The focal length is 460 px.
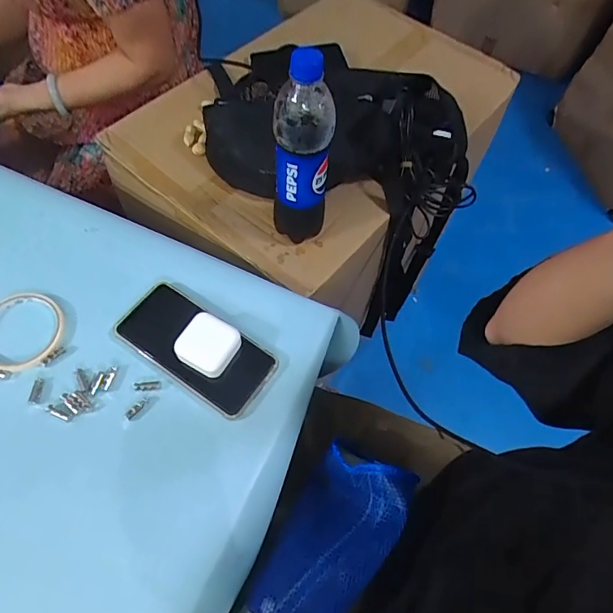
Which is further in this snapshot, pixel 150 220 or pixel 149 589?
pixel 150 220

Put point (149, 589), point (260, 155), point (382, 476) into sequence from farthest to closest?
point (260, 155)
point (382, 476)
point (149, 589)

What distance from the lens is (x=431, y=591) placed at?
45.4cm

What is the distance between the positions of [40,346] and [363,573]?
0.387m

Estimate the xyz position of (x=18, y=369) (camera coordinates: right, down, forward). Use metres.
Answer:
(-0.291, 0.063, 0.468)

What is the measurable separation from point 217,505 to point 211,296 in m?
0.218

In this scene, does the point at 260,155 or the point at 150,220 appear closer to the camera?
the point at 260,155

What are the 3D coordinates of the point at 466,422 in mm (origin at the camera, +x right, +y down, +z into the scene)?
(467, 340, 1353)

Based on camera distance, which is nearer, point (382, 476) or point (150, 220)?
point (382, 476)

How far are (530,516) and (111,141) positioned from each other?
0.694 m

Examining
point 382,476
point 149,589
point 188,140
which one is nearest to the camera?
point 149,589

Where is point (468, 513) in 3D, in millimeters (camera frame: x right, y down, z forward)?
(166, 213, 476)

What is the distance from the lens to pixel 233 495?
41.5 centimetres

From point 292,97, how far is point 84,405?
36.5 centimetres

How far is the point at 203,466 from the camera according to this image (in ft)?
1.390

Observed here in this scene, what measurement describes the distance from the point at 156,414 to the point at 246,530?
13.8cm

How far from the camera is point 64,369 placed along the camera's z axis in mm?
470

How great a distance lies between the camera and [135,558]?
39.0 cm

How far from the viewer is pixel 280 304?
0.518 m

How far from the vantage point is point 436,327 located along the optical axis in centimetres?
147.1

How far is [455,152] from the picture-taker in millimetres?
672

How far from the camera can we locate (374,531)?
438 millimetres

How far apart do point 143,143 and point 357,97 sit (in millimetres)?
312
